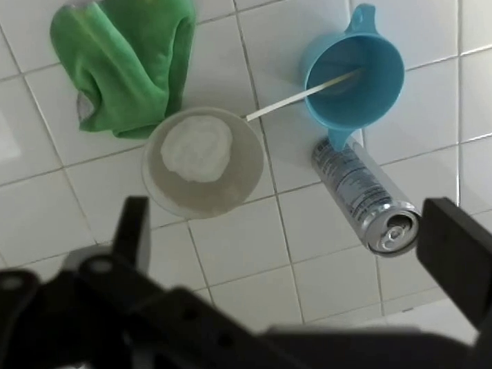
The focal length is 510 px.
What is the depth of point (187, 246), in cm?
62.8
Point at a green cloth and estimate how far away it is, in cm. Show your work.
Pixel: (121, 37)
Edge pixels: (71, 80), (191, 40)
Size in pixels = sqrt((191 - 71)**2 + (80 - 40)**2) = 126 px
True size ~ 12.6 cm
Depth = focal length * true size / size in pixels = 510 * 12.6 / 126 = 51.0 cm
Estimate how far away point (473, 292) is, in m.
0.131
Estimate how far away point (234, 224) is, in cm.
61.8
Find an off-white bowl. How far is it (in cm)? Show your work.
Pixel: (192, 199)
Edge pixels: (142, 163), (263, 163)
Size in pixels = 263 - 142 = 121 px
True size ~ 13.0 cm
Depth = focal length * true size / size in pixels = 510 * 13.0 / 121 = 54.8 cm
